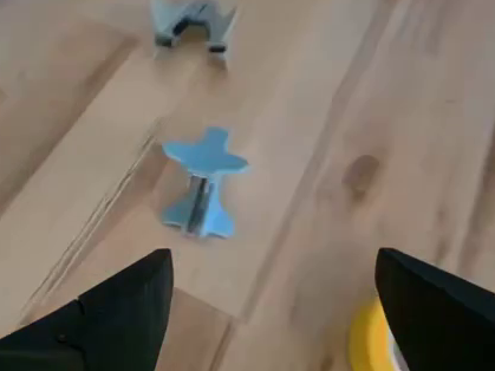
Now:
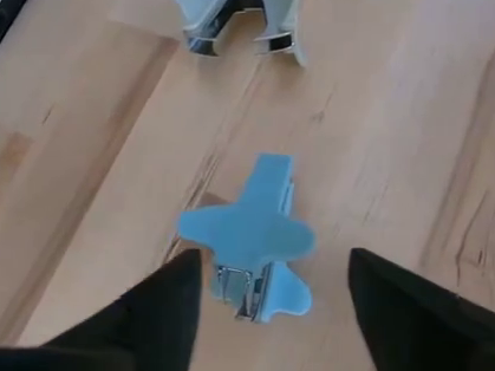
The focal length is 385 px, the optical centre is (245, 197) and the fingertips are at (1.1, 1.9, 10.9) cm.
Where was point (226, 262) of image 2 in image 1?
[194, 171]
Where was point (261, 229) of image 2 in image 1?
[216, 156]
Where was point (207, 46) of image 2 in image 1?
[169, 43]
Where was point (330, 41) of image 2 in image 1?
[246, 59]
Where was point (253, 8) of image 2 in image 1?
[199, 26]
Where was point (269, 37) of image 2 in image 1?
[213, 44]
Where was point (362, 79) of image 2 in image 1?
[264, 84]
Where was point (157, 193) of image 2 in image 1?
[117, 140]
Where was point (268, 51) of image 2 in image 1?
[209, 54]
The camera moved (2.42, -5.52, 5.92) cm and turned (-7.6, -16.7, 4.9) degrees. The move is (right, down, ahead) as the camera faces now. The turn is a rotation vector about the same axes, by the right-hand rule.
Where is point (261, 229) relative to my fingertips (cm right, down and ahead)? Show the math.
In image 1: (216, 156)
Lens distortion: small
With the camera's turn undone = (216, 156) rotated by (7.6, 16.7, -4.9) degrees = (324, 99)
Shift in y = 99 - 229 = -130 px
Pixels from centre = 99 - 197 = -98 px
Depth = (focal length * move down - pixels from centre * move ahead) / shift = (385 * (-5.52) - (-98) * 5.92) / (-130) = (-2125.2 - (-580.16)) / (-130) = -1545.04 / (-130) = 11.9 cm
Right of the camera = (x - centre x) * depth / focal length = (261 - 245) * 11.9 / 385 = 0.5 cm
Down from the camera = (y - centre y) * depth / focal length = (229 - 197) * 11.9 / 385 = 1.0 cm
From the fingertips = (right, down, depth) - fingertips = (0.5, 1.0, 11.9) - (1.1, 1.9, 10.9) = (-0.6, -0.9, 1.0) cm
Between the fingers? maybe
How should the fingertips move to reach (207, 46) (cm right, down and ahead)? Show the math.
In image 1: (169, 43)
Lens distortion: small
With the camera's turn undone = (169, 43) rotated by (7.6, 16.7, -4.9) degrees = (265, -14)
Shift in y = -14 - 46 = -60 px
Pixels from centre = -14 - 197 = -211 px
Depth = (focal length * move down - pixels from centre * move ahead) / shift = (385 * (-5.52) - (-211) * 5.92) / (-60) = (-2125.2 - (-1249.12)) / (-60) = -876.08 / (-60) = 14.6 cm
Right of the camera = (x - centre x) * depth / focal length = (207 - 245) * 14.6 / 385 = -1.4 cm
Down from the camera = (y - centre y) * depth / focal length = (46 - 197) * 14.6 / 385 = -5.7 cm
From the fingertips = (right, down, depth) - fingertips = (-1.4, -5.7, 14.6) - (1.1, 1.9, 10.9) = (-2.5, -7.6, 3.7) cm
Between the fingers? no
